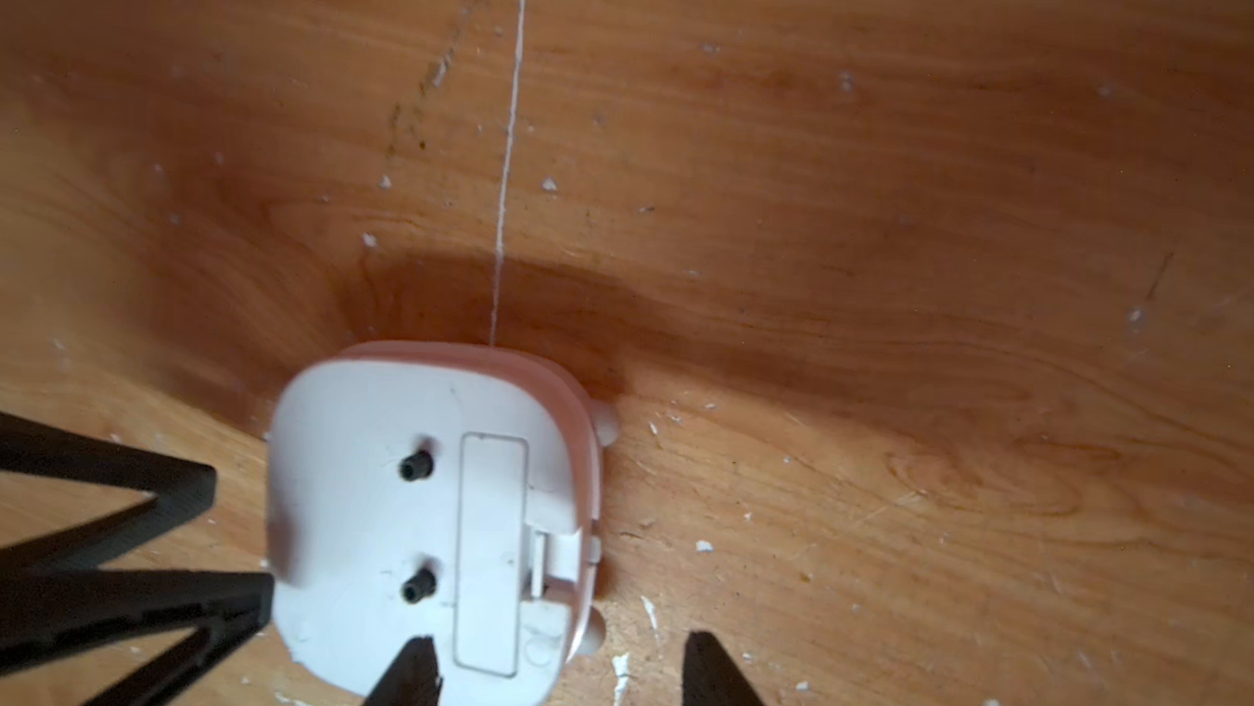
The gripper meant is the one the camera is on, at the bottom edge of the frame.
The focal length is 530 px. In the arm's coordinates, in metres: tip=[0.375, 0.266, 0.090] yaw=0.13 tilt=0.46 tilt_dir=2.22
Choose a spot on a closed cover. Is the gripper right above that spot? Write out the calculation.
Closed cover: pixel (491, 548)
Spot straight below the gripper: (623, 520)
Offset right in the picture: about -0.029 m
Offset up in the picture: about 0.004 m
Picture right, in the arm's axes = (cos(yaw), sin(yaw)) = (cos(0.13), sin(0.13)) = (0.992, 0.130)
Picture up, in the arm's axes = (-sin(yaw), cos(yaw)) = (-0.130, 0.992)
Move = offset right * picture right + offset up * picture up = -0.029 * (0.992, 0.130) + 0.004 * (-0.130, 0.992) = (-0.029, 0.000) m
New position = tip + move = (0.375, 0.266) + (-0.029, 0.000) = (0.346, 0.266) m
Distance to move = sqrt((-0.029)^2 + 0.000^2) = 0.029 m
Lined up (within 0.02 m)? 0.029 >= 0.02, so no
